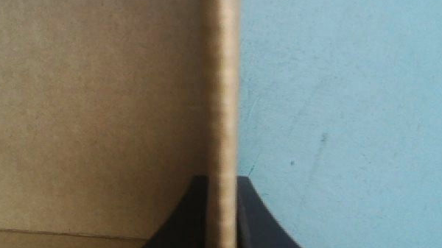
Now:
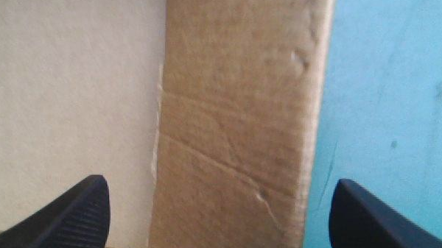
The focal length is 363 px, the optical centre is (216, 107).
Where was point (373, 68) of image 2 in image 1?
[290, 114]
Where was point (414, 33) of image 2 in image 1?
[316, 100]
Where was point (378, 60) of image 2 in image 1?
[293, 110]
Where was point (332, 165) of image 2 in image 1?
[253, 167]
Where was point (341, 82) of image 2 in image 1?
[270, 118]
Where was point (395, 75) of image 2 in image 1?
[301, 122]
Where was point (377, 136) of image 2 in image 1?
[283, 156]
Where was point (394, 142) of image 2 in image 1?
[292, 162]
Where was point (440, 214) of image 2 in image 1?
[310, 214]
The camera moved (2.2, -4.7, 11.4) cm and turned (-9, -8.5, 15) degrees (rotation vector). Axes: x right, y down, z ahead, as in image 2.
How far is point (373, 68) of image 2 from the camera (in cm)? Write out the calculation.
Same point in image 1: (290, 114)
Lens distortion: small
Corrected for the turn = (290, 114) rotated by (9, 8.5, -15) degrees = (341, 28)
Parallax in y = 28 - 68 = -40 px
Pixels from centre = 28 - 107 = -79 px
Depth = (focal length * move down - pixels from centre * move ahead) / parallax = (363 * (-4.7) - (-79) * 11.4) / (-40) = (-1706.1 - (-900.6)) / (-40) = -805.5 / (-40) = 20.1 cm
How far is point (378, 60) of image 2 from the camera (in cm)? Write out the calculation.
Same point in image 1: (293, 110)
Lens distortion: small
Corrected for the turn = (293, 110) rotated by (9, 8.5, -15) degrees = (343, 23)
Parallax in y = 23 - 60 = -37 px
Pixels from centre = 23 - 107 = -84 px
Depth = (focal length * move down - pixels from centre * move ahead) / parallax = (363 * (-4.7) - (-84) * 11.4) / (-37) = (-1706.1 - (-957.6)) / (-37) = -748.5 / (-37) = 20.2 cm
